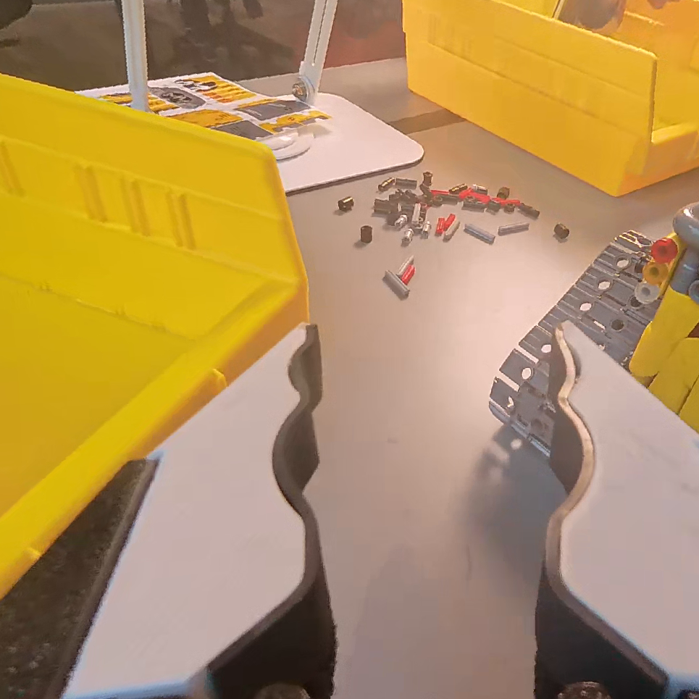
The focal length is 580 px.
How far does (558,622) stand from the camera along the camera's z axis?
68mm

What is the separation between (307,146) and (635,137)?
0.795 ft

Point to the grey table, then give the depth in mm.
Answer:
(413,415), 265 mm

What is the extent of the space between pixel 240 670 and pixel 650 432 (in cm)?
7.0

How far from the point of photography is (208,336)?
23.0 cm

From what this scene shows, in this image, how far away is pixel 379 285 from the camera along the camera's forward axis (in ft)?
1.129

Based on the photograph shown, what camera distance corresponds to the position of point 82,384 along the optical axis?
28.2 cm

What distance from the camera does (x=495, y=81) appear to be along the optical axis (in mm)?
487

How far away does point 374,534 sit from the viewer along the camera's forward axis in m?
0.218

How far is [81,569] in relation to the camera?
0.259 feet

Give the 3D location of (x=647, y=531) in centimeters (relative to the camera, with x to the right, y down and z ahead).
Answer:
(4.1, 2.5, 7.2)

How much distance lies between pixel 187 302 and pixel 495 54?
342mm

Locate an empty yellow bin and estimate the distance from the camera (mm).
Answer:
(0, 370), 290 mm

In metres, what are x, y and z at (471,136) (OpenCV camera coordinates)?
(0.113, -0.186, 0.516)

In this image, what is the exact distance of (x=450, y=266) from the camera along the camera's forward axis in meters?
0.360

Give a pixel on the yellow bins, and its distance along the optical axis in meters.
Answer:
[594, 85], 0.399 meters
